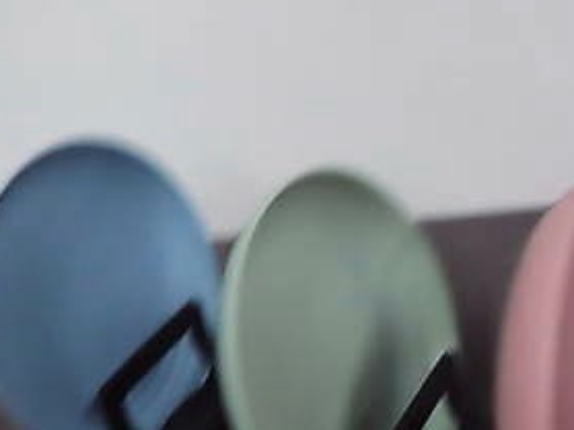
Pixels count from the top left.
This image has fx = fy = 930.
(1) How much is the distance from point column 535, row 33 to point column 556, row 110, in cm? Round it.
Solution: 6 cm
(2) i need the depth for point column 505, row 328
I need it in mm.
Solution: 362 mm
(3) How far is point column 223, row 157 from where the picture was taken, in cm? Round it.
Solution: 79 cm
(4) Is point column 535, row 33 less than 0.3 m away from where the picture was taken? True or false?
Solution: false
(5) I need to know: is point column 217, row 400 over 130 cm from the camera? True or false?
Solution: false
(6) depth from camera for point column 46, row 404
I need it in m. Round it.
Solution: 0.53 m
